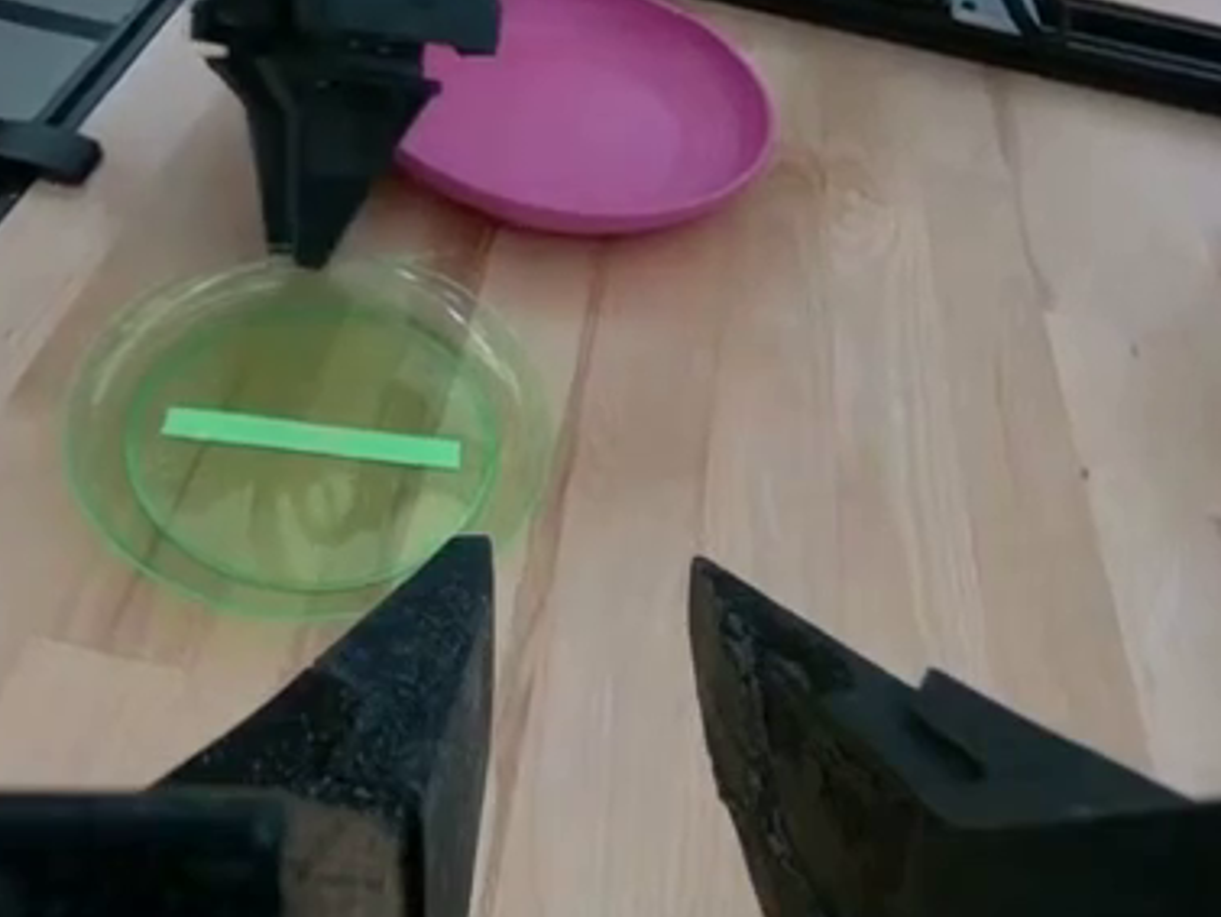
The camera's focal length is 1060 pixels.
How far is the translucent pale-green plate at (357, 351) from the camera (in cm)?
34.5
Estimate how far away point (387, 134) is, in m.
0.356
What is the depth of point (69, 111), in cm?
44.6
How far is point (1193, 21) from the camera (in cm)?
60.2
